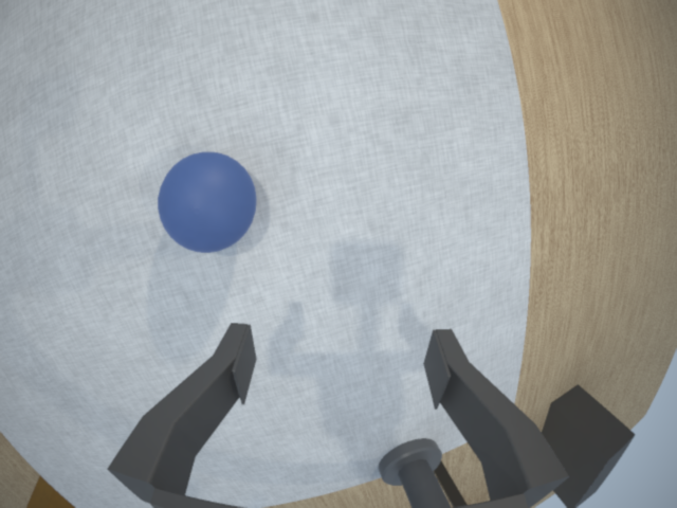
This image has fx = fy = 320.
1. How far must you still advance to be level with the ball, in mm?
62mm
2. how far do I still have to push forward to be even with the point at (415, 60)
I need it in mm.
176mm
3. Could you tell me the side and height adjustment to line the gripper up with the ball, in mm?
75mm left and 44mm up
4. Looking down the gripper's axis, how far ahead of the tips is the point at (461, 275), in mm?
157mm
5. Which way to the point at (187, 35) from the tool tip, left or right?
left
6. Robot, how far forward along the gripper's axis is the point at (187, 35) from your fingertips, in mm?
140mm
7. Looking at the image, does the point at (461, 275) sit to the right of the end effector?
yes
